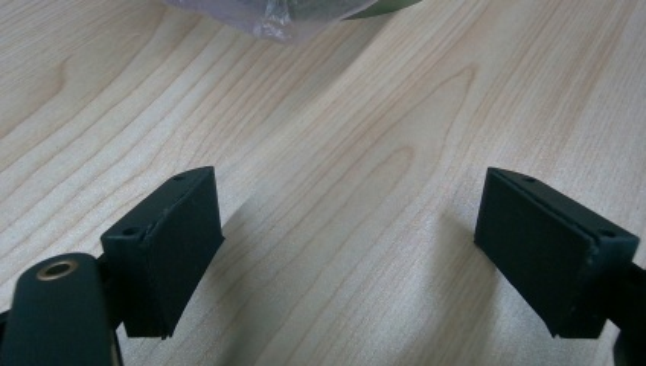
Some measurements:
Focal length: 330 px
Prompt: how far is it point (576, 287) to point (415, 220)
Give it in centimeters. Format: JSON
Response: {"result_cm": 4.8}

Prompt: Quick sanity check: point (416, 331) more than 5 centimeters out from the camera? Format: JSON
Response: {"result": true}

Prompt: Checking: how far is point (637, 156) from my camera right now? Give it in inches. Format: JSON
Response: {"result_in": 4.5}

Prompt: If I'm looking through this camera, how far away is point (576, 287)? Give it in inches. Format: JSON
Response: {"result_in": 2.4}

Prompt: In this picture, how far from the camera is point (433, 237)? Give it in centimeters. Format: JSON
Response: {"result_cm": 10.2}

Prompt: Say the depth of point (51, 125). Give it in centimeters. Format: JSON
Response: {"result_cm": 11.9}

